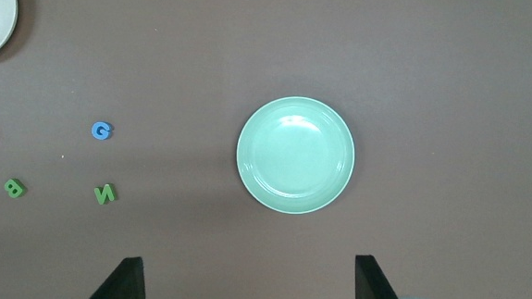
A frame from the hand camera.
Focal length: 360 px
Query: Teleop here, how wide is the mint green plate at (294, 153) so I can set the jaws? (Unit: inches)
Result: About 7.7 inches, judging by the image.
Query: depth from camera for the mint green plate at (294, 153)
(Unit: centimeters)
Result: The camera is 62.2 centimeters from the mint green plate at (294, 153).
